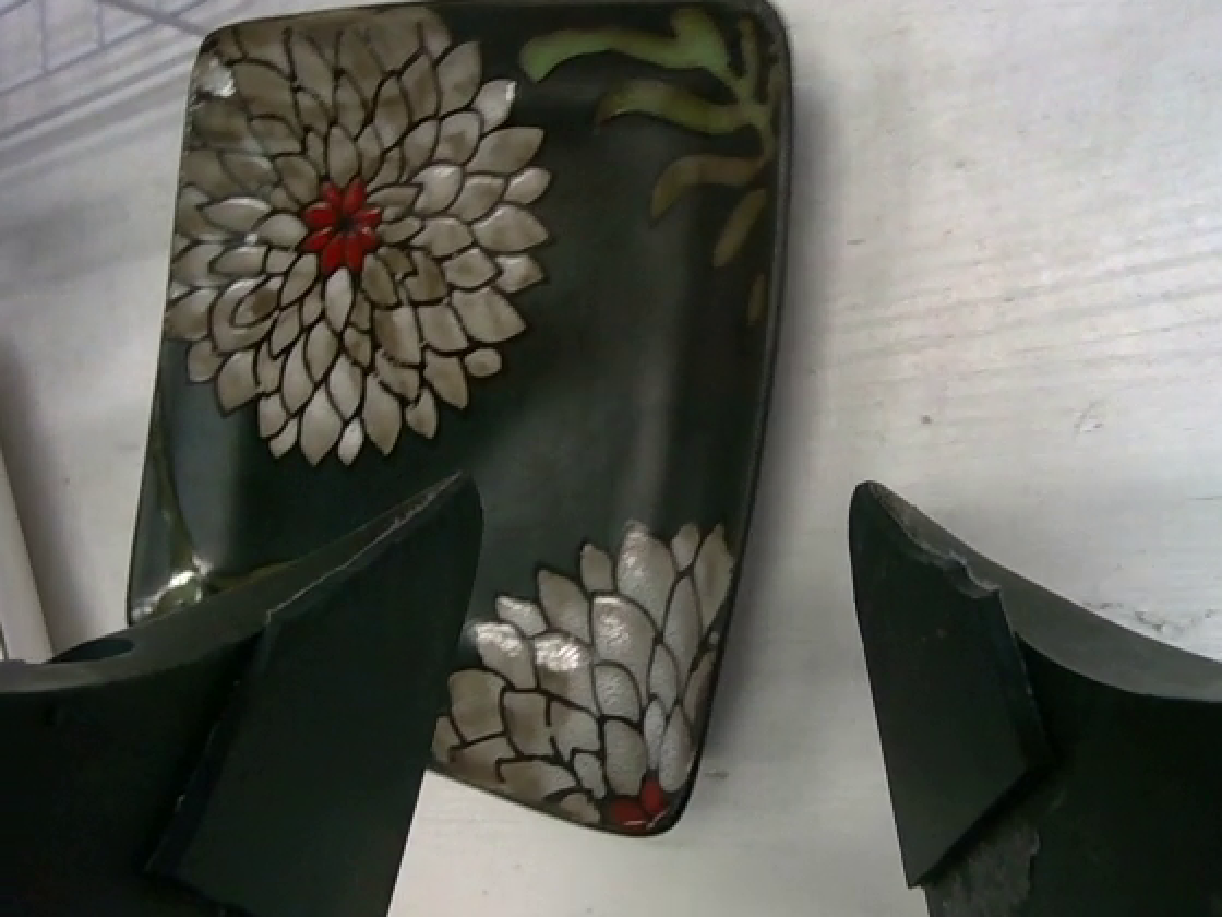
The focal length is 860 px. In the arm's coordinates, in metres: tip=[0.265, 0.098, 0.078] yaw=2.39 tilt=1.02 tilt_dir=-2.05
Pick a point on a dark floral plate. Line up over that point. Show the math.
Dark floral plate: pixel (483, 228)
Where the gripper would land: (746, 495)
Gap right in the picture ≈ -0.080 m
Gap up in the picture ≈ 0.071 m
Picture right, in the arm's axes = (cos(yaw), sin(yaw)) = (cos(2.39), sin(2.39)) = (-0.731, 0.683)
Picture up, in the arm's axes = (-sin(yaw), cos(yaw)) = (-0.683, -0.731)
Move = gap right × picture right + gap up × picture up = -0.080 × (-0.731, 0.683) + 0.071 × (-0.683, -0.731) = (0.010, -0.107) m
Target = tip + move = (0.265, 0.098) + (0.010, -0.107) = (0.275, -0.009) m
Distance to move = √(0.010² + (-0.107)²) = 0.107 m
Lined up before the move (within 0.02 m)? 0.107 ≥ 0.02, so no
